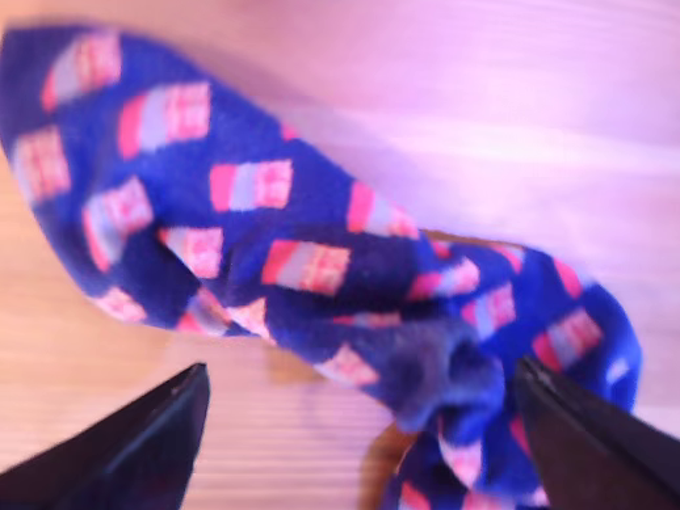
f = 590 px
<question>How far does the camera sit from the spot at pixel (418,353)? Answer in a sentence.</question>
<answer>The camera depth at the spot at pixel (418,353) is 5.8 in.</answer>
<question>Estimate depth: the spot at pixel (166,311). Answer in a sentence.</question>
<answer>The distance from the camera to the spot at pixel (166,311) comes out to 6.9 in.</answer>
<question>Estimate depth: the spot at pixel (523,331). Answer in a sentence.</question>
<answer>The camera is separated from the spot at pixel (523,331) by 7.5 in.</answer>
<question>Looking at this photo, what's the depth of the spot at pixel (284,441)? Tell me briefly.</question>
<answer>The spot at pixel (284,441) sits 8.3 in from the camera.</answer>
<question>Find the depth of the spot at pixel (299,37). Answer in a sentence.</question>
<answer>The photo places the spot at pixel (299,37) at a depth of 7.3 in.</answer>
